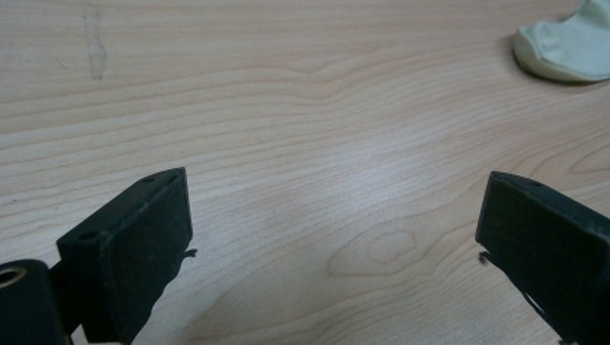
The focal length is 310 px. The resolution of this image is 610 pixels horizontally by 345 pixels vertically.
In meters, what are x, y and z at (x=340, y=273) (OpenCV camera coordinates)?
(0.014, 0.041, 0.127)

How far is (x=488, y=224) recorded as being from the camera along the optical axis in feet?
0.29

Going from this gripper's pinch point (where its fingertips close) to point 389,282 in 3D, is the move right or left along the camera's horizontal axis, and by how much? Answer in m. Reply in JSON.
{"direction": "right", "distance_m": 0.025}

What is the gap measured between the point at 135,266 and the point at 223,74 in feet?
0.47

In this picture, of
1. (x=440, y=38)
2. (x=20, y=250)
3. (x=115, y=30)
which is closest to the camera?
(x=20, y=250)

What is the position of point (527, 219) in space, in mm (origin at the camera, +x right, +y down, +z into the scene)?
(54, 11, 76)

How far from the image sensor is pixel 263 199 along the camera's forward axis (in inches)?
5.57

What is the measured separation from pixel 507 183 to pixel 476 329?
0.07 meters

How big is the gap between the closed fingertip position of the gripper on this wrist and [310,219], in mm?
30

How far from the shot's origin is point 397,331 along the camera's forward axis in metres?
0.12

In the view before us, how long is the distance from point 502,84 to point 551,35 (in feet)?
0.25

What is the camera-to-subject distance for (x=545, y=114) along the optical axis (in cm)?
21.6

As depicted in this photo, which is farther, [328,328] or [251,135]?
[251,135]

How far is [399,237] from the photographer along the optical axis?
0.14 m

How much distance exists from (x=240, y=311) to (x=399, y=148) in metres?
0.12

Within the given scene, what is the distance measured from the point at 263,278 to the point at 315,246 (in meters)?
0.03

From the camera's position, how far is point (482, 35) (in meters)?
0.27

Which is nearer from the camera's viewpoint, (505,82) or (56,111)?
(56,111)

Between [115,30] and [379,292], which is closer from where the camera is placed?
[379,292]

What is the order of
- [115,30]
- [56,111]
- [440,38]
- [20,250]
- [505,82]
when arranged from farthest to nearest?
1. [440,38]
2. [505,82]
3. [115,30]
4. [56,111]
5. [20,250]

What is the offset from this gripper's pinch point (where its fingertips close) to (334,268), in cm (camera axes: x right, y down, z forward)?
(0.2, 3.1, 1.4)

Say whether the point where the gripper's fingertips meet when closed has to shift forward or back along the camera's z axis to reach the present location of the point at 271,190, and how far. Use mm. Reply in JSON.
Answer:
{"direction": "forward", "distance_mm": 31}

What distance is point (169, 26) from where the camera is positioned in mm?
207

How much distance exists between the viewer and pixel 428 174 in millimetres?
165

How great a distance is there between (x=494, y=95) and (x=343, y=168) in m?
0.14

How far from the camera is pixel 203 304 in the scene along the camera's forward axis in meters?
0.11

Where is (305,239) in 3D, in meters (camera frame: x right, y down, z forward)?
(0.000, 0.028, 0.133)
